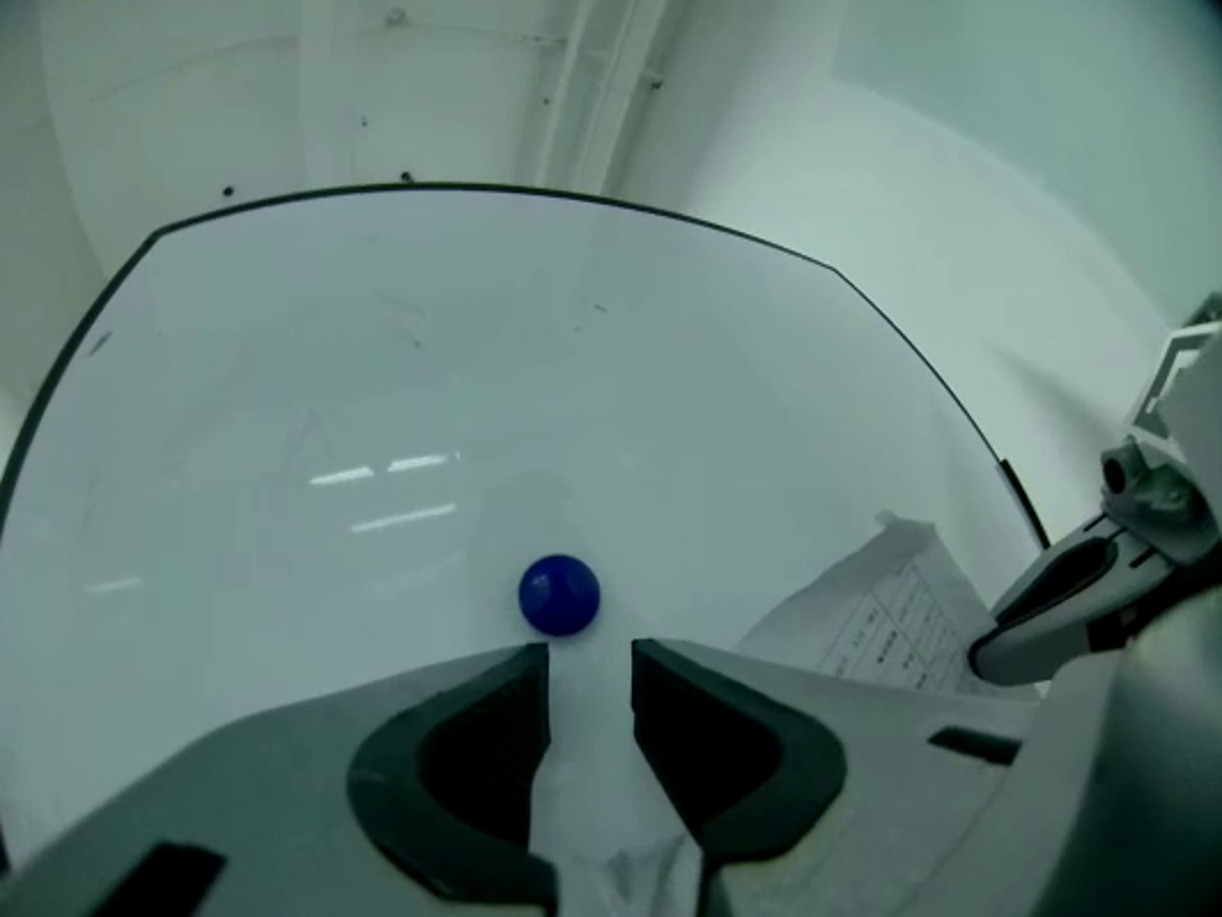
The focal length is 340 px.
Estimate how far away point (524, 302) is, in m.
0.216
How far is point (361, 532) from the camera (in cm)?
11.6
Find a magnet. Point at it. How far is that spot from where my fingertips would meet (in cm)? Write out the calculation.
Where the fingertips would meet: at (606, 634), depth ≈ 11.0 cm
Magnet: at (561, 596), depth ≈ 11.4 cm
Forward = object depth − fingertip depth = 11.4 − 11.0 = 0.4 cm
Right of the fingertips ≈ -1.5 cm
Down from the fingertips ≈ -1.2 cm
Total distance = √(forward² + right² + down²) = √(0.4² + (-1.5)² + (-1.2)²) = 2.0 cm
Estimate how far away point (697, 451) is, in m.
0.182
